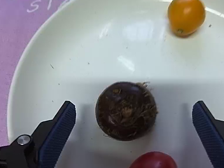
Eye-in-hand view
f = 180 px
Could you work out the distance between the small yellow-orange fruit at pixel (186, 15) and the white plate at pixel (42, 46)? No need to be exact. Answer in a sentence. Measured in 3D, the distance from the small yellow-orange fruit at pixel (186, 15) to the white plate at pixel (42, 46) is 13 centimetres.
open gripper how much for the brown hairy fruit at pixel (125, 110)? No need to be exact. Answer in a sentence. The span of the brown hairy fruit at pixel (125, 110) from edge to edge is 4 centimetres.
